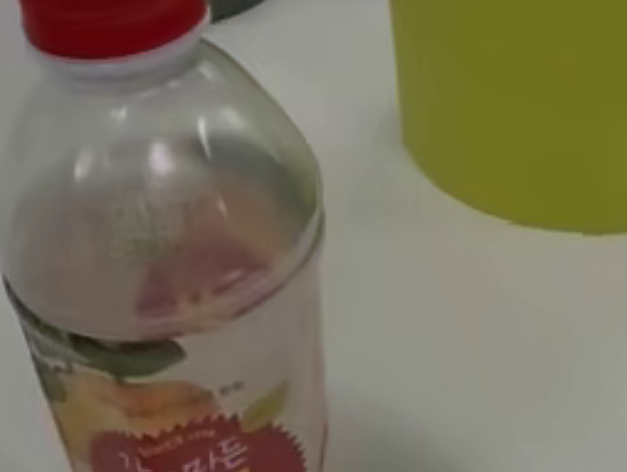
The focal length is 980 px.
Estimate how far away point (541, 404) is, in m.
0.34
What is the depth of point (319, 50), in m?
0.54
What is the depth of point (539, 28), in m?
0.35
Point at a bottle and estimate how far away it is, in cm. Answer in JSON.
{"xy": [159, 248], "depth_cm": 17.4}
